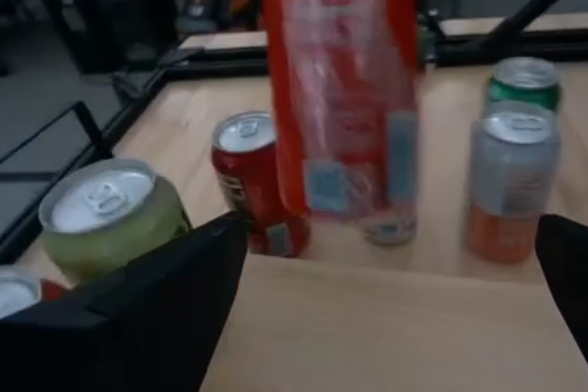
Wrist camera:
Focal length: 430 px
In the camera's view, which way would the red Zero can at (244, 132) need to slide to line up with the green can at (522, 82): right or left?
right
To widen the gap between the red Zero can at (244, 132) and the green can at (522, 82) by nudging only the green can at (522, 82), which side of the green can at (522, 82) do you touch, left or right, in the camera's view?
left
